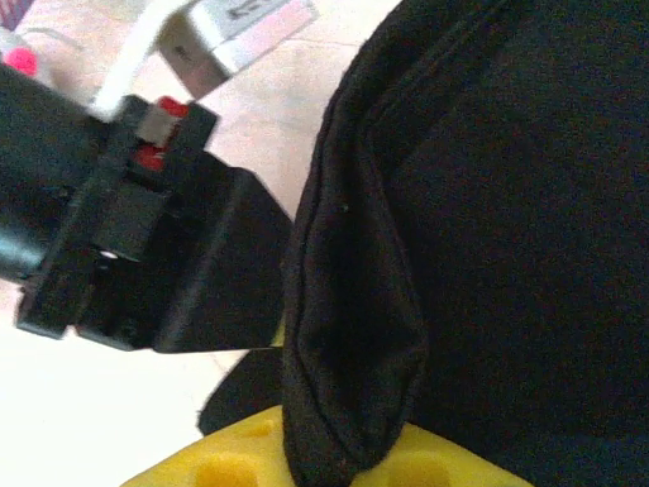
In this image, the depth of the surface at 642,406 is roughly 5 inches.
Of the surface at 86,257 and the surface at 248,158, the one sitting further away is the surface at 248,158.
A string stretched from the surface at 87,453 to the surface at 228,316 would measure 6 inches.
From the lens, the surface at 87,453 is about 10 inches away.
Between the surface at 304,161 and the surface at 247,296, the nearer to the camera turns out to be the surface at 247,296.
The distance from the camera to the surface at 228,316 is 6 inches.
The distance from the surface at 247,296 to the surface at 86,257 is 2 inches.
